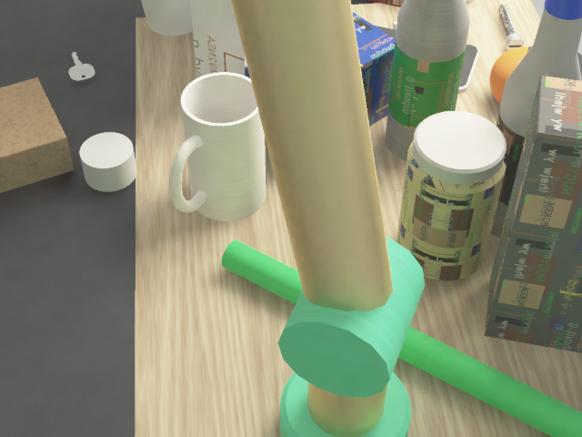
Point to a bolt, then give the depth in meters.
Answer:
(509, 29), 0.981 meters

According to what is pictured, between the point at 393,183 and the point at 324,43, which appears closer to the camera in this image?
the point at 324,43

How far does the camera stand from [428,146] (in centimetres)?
69.4

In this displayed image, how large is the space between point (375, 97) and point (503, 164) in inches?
7.88

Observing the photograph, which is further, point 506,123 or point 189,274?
point 189,274

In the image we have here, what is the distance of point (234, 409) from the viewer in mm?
687

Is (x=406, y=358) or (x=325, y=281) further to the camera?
(x=406, y=358)

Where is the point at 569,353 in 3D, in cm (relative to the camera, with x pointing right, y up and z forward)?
(21.3, -10.3, 72.1)

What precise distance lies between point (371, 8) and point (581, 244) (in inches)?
18.73

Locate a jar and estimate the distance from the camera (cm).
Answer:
(451, 193), 68.9 cm

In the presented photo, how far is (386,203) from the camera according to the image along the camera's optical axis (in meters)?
0.829

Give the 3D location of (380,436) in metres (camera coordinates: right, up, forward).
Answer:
(0.060, -0.146, 0.633)

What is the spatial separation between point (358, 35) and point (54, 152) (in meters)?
0.294

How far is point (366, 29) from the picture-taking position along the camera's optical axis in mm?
868

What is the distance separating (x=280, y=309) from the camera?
0.750m

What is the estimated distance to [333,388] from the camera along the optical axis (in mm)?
572

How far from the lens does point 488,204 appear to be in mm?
708

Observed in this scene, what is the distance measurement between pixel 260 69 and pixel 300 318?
166 millimetres

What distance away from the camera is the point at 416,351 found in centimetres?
69.6
